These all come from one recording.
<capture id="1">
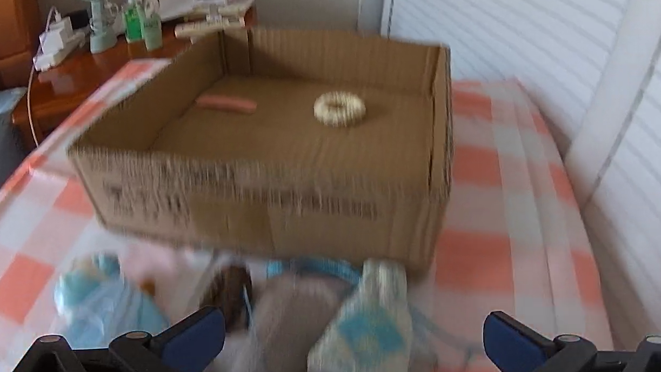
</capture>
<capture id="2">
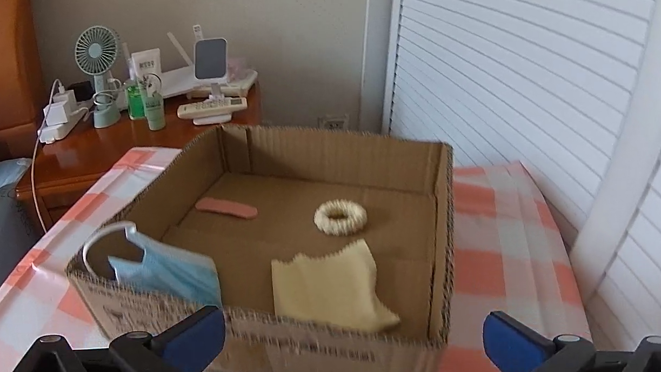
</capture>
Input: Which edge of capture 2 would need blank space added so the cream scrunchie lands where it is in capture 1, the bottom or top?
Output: Bottom
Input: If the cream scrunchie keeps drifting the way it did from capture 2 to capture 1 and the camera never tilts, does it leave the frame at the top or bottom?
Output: Top
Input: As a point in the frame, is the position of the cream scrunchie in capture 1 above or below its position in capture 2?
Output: Above
